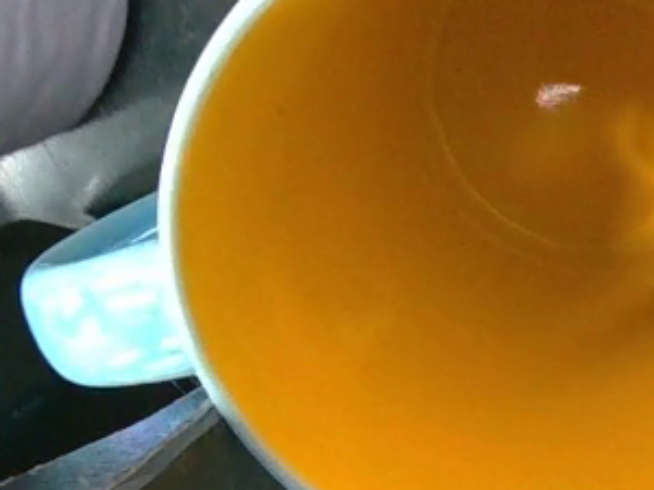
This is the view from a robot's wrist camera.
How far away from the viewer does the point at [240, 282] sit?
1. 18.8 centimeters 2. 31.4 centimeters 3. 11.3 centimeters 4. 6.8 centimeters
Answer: 3
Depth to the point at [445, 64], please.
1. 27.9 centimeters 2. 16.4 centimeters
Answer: 2
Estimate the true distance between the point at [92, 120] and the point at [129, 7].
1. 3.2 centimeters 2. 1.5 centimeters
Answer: 1
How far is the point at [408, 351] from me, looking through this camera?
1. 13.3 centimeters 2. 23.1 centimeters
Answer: 1
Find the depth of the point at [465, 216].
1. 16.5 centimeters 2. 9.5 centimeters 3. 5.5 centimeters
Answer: 1
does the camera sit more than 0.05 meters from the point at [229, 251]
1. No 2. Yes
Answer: 2
